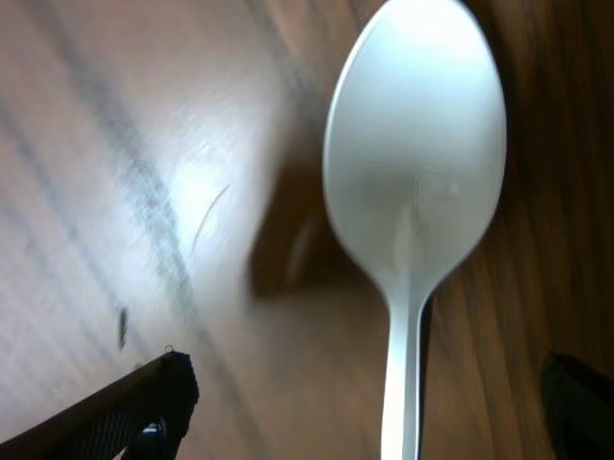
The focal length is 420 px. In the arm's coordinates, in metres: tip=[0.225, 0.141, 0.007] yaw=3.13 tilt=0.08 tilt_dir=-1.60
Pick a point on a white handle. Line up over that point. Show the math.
White handle: at (401, 407)
Spot straight below the gripper: (359, 321)
Error right in the image ≈ 0.013 m
Error up in the image ≈ -0.029 m
Image right, in the arm's axes = (cos(yaw), sin(yaw)) = (cos(3.13), sin(3.13)) = (-1.000, 0.012)
Image up, in the arm's axes = (-sin(yaw), cos(yaw)) = (-0.012, -1.000)
Move = error right * image right + error up * image up = 0.013 * (-1.000, 0.012) + (-0.029) * (-0.012, -1.000) = (-0.013, 0.029) m
New position = tip + move = (0.225, 0.141) + (-0.013, 0.029) = (0.212, 0.170) m
Length of the move = sqrt((-0.013)^2 + 0.029^2) = 0.032 m
Lined up already (within 0.02 m)? 0.032 >= 0.02, so no
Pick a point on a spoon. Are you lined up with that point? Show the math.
Spoon: at (415, 132)
Spot straight below the gripper: (359, 321)
Error right in the image ≈ 0.011 m
Error up in the image ≈ 0.053 m
Image right, in the arm's axes = (cos(yaw), sin(yaw)) = (cos(3.13), sin(3.13)) = (-1.000, 0.012)
Image up, in the arm's axes = (-sin(yaw), cos(yaw)) = (-0.012, -1.000)
Move = error right * image right + error up * image up = 0.011 * (-1.000, 0.012) + 0.053 * (-0.012, -1.000) = (-0.012, -0.053) m
New position = tip + move = (0.225, 0.141) + (-0.012, -0.053) = (0.213, 0.088) m
Length of the move = sqrt((-0.012)^2 + (-0.053)^2) = 0.054 m
Lined up (within 0.02 m)? 0.054 >= 0.02, so no
